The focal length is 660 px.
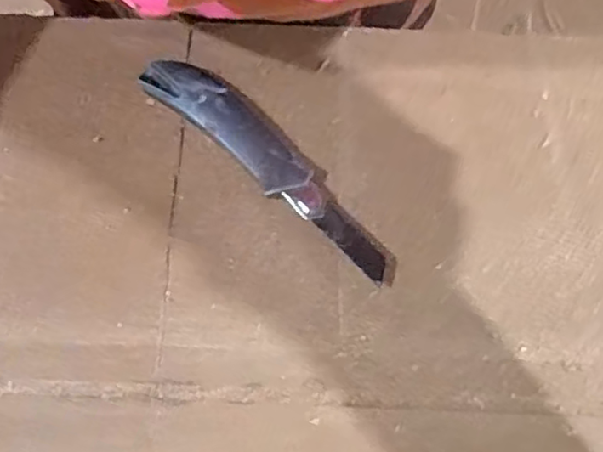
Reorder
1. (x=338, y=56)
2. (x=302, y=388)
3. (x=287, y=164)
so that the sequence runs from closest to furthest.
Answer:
(x=302, y=388)
(x=287, y=164)
(x=338, y=56)

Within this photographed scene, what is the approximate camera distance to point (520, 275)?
1.317 ft

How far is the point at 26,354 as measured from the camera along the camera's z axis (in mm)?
366

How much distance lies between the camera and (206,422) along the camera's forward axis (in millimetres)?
356

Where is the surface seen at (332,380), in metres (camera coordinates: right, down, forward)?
(0.017, 0.086, 0.368)

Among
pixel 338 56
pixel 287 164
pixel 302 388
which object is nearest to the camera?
pixel 302 388

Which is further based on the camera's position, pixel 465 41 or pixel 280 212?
pixel 465 41

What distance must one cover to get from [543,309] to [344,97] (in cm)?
18.4

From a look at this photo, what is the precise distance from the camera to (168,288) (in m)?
0.385

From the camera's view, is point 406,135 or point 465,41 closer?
point 406,135

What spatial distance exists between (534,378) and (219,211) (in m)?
0.207

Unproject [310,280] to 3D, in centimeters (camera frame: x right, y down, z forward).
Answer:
(0.5, 3.3, 39.3)

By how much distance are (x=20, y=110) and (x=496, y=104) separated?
12.62 inches

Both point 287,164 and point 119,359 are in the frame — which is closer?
point 119,359

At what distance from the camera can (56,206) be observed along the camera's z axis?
404 millimetres

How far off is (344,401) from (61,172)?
226 mm

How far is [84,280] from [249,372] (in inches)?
4.45

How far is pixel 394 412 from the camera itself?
36.4 cm

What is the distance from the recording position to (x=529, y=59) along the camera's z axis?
48.0 centimetres

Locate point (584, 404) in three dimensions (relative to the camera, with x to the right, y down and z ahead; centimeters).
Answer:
(15.6, 9.9, 37.4)

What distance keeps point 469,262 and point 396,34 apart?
18.0cm

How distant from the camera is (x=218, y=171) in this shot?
42.0cm

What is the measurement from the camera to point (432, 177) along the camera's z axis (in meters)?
0.427
